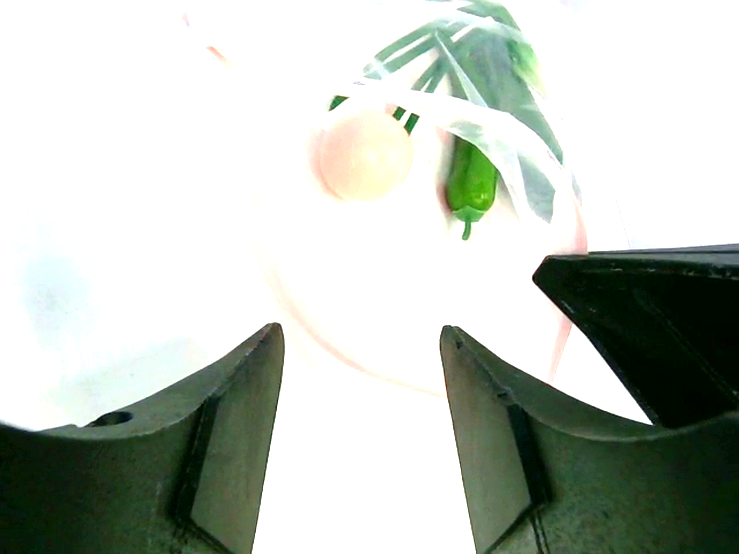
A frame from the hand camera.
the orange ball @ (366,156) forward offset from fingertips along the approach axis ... 11.0 centimeters.
